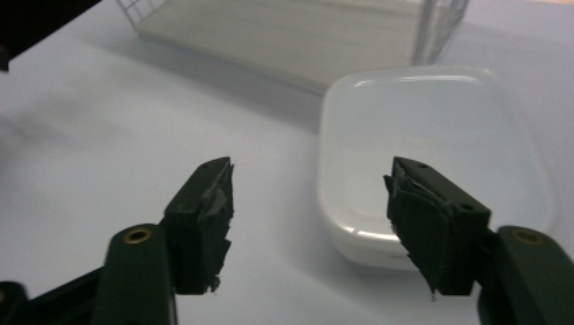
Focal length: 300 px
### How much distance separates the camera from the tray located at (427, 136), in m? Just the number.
0.174

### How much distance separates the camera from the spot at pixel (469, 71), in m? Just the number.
0.192

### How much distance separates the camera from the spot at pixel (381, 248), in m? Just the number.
0.147

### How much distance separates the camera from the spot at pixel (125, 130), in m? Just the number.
0.318

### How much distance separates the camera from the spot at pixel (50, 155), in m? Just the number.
0.316

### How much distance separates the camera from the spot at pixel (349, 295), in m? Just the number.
0.190

